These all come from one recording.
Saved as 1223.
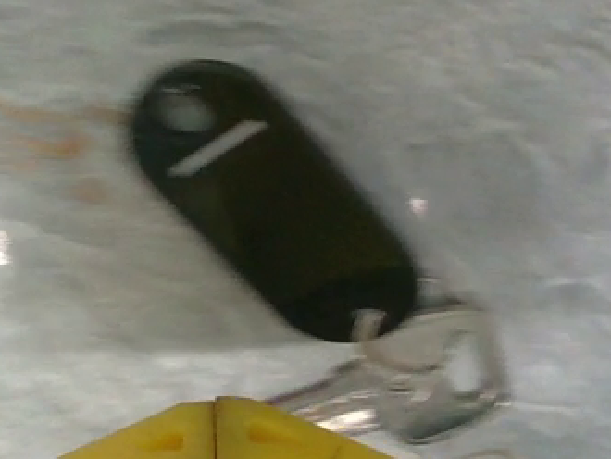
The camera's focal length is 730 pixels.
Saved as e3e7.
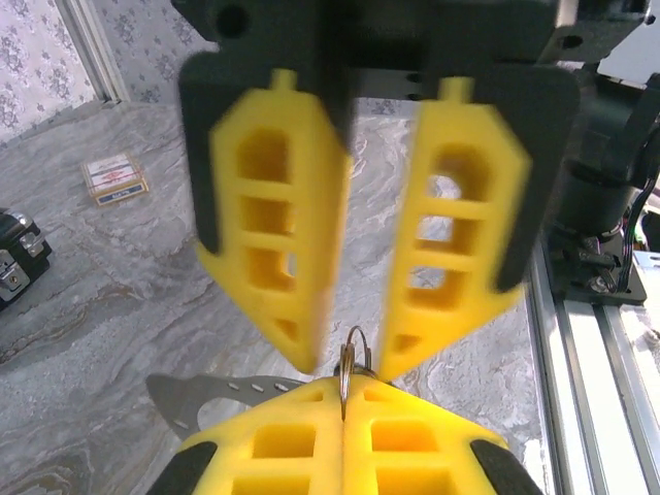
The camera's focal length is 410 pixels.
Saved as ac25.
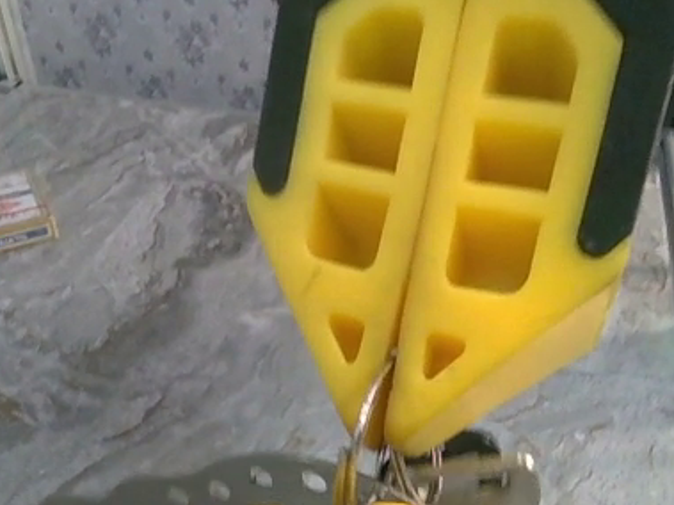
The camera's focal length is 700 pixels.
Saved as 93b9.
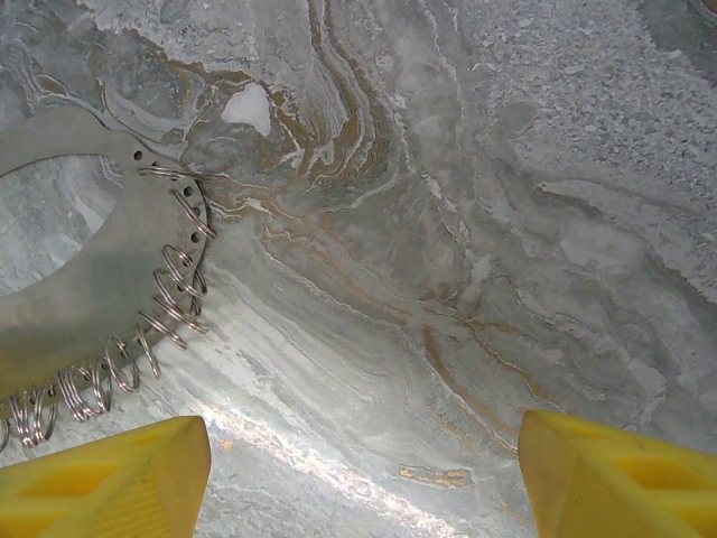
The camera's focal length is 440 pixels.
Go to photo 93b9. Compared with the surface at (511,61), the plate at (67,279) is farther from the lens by 35mm.
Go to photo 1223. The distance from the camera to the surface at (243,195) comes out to 97mm.
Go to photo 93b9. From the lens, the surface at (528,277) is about 143mm away.
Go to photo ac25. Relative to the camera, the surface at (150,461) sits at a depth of 335mm.
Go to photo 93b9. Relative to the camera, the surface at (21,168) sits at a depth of 188mm.
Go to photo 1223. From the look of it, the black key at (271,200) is 98mm from the camera.
